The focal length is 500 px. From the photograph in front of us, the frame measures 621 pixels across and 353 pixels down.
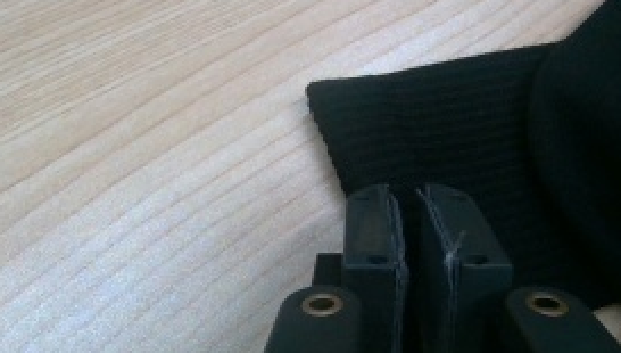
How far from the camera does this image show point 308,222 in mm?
120

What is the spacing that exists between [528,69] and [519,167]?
0.109 ft

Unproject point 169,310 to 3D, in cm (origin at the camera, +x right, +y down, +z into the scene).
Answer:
(-3.1, 3.0, 11.0)

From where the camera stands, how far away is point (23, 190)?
0.125m

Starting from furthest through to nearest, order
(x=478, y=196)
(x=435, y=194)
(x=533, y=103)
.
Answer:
(x=533, y=103), (x=478, y=196), (x=435, y=194)

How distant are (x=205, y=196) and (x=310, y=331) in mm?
68

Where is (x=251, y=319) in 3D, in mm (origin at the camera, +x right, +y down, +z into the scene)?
(-13, 32, 109)

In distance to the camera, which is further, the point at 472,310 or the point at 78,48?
the point at 78,48

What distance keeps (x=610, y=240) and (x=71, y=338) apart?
0.408 feet

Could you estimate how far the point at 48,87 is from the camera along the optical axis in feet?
0.457

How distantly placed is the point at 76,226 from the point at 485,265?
0.314 feet

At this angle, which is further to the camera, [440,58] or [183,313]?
[440,58]

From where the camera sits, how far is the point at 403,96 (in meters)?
0.133

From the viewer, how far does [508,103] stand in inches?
5.21

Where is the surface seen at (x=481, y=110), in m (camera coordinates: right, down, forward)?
(0.046, -0.018, 0.131)

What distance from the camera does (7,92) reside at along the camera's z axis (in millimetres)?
139

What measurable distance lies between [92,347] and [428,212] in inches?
3.01

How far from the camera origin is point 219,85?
0.140 meters

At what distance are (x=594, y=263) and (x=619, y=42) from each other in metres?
0.070

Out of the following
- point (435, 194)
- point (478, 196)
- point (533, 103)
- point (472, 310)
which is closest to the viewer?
point (472, 310)

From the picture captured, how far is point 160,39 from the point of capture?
5.80 inches

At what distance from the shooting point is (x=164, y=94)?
138 millimetres
